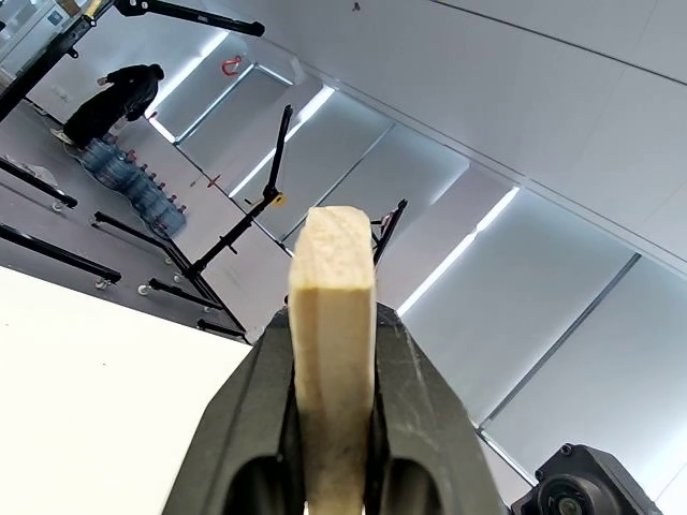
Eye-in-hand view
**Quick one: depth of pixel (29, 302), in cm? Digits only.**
33.2

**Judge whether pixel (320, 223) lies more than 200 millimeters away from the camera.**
no

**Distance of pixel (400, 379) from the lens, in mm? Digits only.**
64

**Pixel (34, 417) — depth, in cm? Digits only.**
24.2

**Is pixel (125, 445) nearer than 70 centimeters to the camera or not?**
yes

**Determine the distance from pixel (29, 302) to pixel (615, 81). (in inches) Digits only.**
99.7

